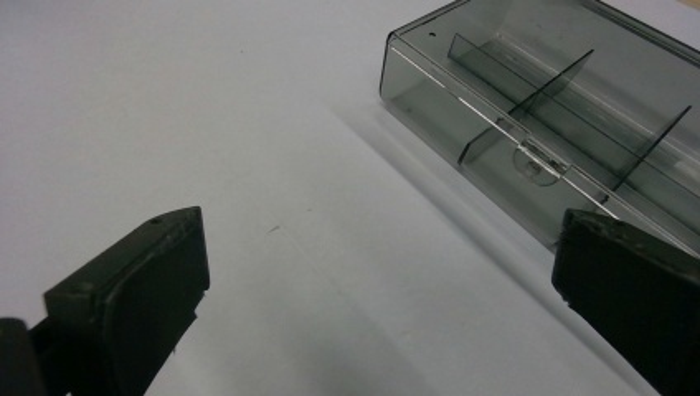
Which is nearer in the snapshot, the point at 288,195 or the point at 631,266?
the point at 631,266

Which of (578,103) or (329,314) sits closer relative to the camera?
(329,314)

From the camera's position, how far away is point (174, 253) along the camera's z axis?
7.3 centimetres

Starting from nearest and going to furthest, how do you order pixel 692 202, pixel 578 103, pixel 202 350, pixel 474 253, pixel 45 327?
pixel 45 327
pixel 202 350
pixel 474 253
pixel 692 202
pixel 578 103

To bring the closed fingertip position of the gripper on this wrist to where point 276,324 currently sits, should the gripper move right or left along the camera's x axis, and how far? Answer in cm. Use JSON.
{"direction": "left", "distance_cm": 3.9}

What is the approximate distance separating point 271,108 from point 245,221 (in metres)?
0.074

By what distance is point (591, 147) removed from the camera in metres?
0.209

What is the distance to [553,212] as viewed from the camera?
0.157m

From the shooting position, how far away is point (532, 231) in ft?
0.576

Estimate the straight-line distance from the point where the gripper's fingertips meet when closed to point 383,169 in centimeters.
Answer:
8.2

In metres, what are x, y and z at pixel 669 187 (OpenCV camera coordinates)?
(0.178, -0.006, 0.198)

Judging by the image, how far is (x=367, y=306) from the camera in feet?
0.502

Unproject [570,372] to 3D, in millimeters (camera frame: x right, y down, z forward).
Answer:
(90, 71, 145)

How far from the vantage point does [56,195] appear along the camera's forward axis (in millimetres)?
169

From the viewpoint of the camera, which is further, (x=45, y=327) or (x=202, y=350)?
(x=202, y=350)

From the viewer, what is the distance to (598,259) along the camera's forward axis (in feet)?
0.250

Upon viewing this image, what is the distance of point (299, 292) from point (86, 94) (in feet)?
0.559

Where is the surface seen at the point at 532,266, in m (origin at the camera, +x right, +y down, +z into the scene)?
(0.086, 0.033, 0.168)

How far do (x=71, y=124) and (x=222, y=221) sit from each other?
0.347 ft

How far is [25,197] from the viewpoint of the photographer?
168 millimetres

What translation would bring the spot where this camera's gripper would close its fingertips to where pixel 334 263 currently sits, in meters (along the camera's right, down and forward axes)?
(-0.016, 0.023, 0.050)

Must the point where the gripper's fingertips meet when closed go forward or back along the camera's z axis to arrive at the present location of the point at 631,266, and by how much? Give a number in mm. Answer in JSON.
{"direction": "back", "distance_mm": 43}

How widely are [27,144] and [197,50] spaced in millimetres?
106

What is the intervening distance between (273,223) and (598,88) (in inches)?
8.71

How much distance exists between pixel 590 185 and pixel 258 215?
142 mm

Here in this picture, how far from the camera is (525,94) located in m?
0.229

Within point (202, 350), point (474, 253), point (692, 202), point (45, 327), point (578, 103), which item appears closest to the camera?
point (45, 327)
